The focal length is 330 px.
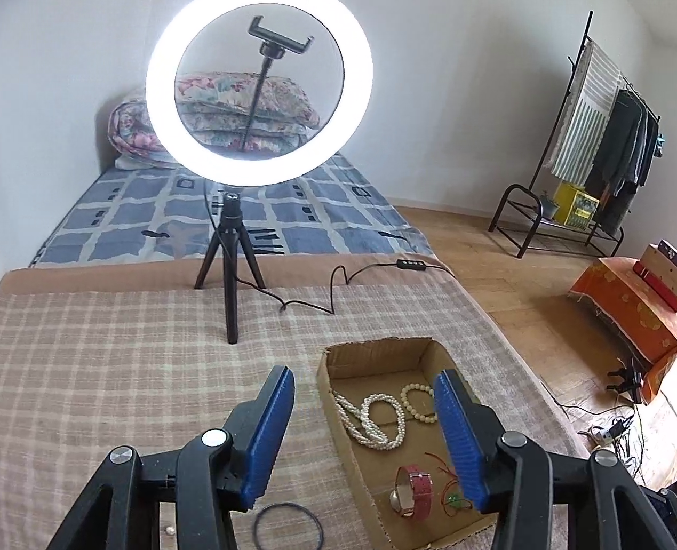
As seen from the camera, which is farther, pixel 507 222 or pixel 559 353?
pixel 507 222

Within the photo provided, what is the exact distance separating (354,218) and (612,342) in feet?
4.778

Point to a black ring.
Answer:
[288,533]

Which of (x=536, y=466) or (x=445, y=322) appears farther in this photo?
(x=445, y=322)

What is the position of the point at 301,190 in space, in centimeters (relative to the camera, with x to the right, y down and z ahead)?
(-11.9, -26.7, 101.0)

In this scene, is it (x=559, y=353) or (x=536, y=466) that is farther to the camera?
(x=559, y=353)

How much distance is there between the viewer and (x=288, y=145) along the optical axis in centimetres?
38.1

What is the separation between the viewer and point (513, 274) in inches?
61.27

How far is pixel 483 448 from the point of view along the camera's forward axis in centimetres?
6.7

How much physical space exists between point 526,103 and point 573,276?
119.6 cm

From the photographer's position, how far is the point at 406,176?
1864 millimetres

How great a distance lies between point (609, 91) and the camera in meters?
1.326

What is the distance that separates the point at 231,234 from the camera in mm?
428

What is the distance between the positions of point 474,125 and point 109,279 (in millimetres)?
1987

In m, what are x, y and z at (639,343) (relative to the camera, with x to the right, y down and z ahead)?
(1.433, 0.309, 1.049)

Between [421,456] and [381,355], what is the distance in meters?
0.144

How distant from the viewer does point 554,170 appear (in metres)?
1.597

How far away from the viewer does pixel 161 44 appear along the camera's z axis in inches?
9.39
